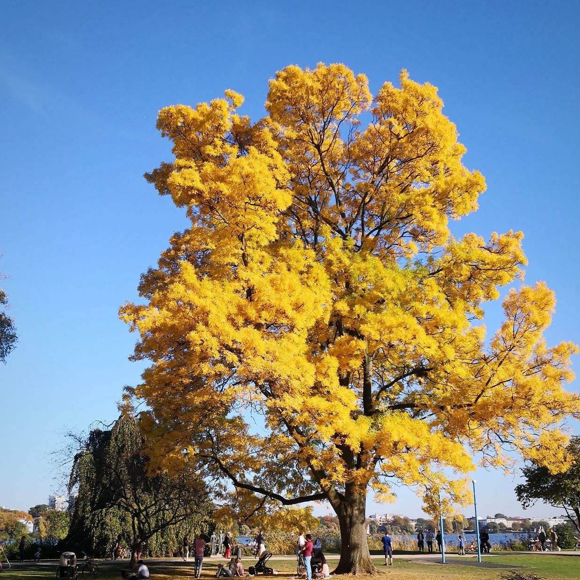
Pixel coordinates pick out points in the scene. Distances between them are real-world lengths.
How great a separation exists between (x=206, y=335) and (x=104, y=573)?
10.6 meters

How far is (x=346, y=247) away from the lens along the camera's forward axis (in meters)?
16.0

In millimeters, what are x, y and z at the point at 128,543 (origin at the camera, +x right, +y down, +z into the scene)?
(-7843, 12294, 25269)

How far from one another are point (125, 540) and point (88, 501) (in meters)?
2.57

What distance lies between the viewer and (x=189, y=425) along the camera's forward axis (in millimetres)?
13964

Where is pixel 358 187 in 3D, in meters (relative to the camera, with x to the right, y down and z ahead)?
(2.23, -3.35, 17.18)

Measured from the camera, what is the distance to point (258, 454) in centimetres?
1492

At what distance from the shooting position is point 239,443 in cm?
1468

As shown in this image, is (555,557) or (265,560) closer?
(265,560)

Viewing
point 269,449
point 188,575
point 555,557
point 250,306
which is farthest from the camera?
point 555,557

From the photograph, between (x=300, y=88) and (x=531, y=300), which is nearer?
(x=531, y=300)

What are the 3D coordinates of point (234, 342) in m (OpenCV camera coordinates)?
(-1.19, 1.12, 11.20)

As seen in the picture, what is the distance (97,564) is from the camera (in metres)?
19.7

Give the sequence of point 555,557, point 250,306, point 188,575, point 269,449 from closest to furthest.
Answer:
point 250,306
point 269,449
point 188,575
point 555,557

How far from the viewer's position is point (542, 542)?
94.1 feet

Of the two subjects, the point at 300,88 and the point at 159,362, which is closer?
the point at 159,362

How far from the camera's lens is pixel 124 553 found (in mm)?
25390

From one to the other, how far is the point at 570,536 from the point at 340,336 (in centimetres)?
2588

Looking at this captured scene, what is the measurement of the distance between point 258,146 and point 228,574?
1345 cm

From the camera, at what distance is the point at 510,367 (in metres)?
12.8

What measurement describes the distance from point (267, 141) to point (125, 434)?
15429 millimetres

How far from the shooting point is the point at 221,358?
37.5ft

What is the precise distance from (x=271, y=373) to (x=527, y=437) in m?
6.82
